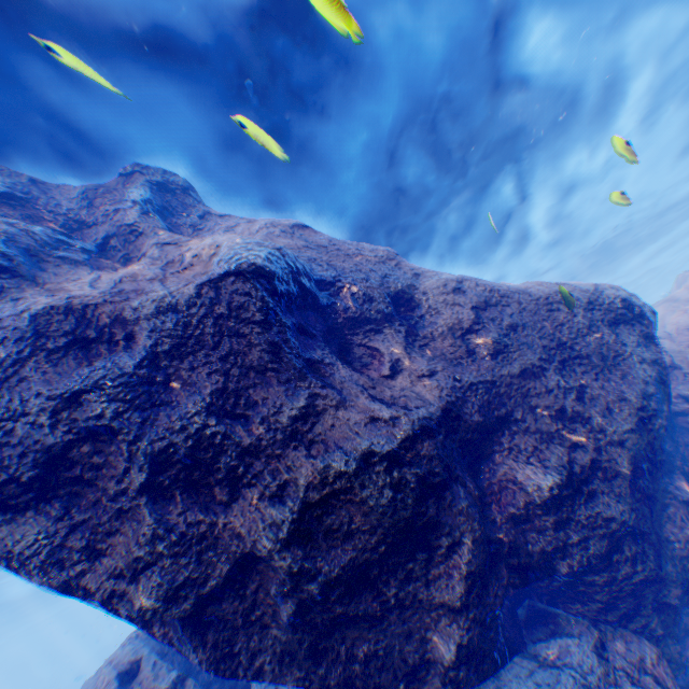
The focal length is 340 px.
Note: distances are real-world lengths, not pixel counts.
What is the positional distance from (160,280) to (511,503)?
513 centimetres

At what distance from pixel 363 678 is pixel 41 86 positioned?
8.68m

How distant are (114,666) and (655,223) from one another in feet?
115

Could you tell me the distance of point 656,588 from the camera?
4.50 m

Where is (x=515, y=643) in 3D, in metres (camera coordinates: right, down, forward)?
(2.14, 3.75, 4.32)

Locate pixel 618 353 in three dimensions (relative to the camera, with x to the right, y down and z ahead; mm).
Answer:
(4048, 135, 5090)

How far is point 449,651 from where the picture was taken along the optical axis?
3.36 meters

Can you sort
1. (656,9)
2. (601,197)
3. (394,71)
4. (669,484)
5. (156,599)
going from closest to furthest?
1. (156,599)
2. (669,484)
3. (394,71)
4. (656,9)
5. (601,197)

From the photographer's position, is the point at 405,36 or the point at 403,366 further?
the point at 405,36

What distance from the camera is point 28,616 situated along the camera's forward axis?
4200cm

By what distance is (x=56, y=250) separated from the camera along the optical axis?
4.85 meters

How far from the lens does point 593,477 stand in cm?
424

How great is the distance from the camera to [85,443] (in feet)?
10.6

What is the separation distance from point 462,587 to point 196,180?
27.3 feet

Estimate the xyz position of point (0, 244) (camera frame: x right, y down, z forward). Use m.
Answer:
(-4.25, -1.23, 4.25)

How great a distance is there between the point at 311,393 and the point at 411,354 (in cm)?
166

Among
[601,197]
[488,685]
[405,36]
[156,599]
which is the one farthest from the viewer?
[601,197]

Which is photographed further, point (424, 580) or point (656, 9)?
point (656, 9)

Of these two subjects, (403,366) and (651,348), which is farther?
(651,348)

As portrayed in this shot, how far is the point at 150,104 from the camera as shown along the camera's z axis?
5906 millimetres

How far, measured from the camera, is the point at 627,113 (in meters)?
12.3

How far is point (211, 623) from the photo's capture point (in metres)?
3.23

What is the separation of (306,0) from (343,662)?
9080 millimetres
